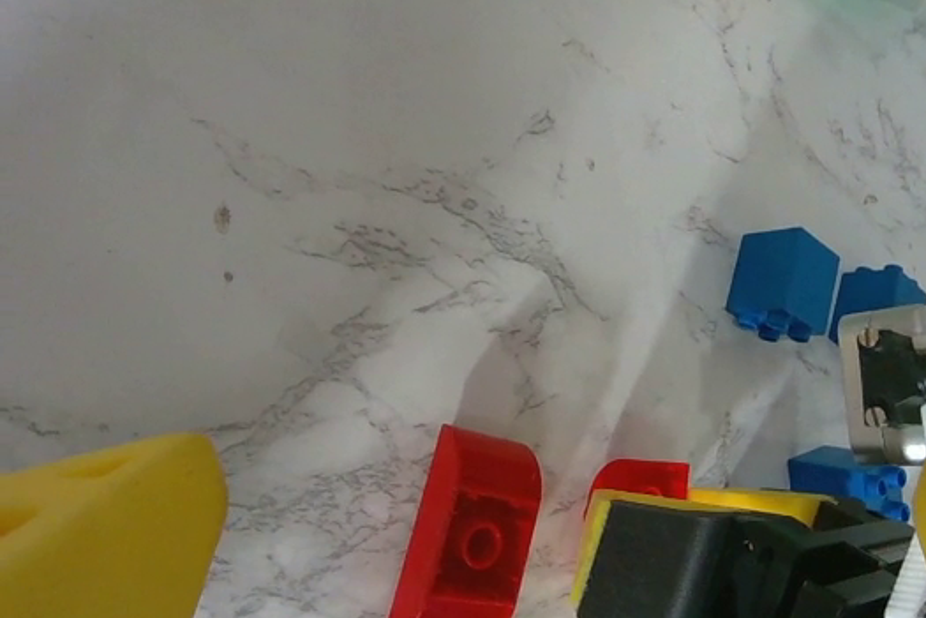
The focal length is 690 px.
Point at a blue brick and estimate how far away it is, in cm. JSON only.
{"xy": [785, 271], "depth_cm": 29.2}
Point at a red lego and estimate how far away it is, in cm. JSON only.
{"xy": [471, 535], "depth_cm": 20.4}
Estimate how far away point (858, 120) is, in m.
0.390
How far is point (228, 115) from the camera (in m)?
0.195
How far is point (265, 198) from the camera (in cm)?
19.9
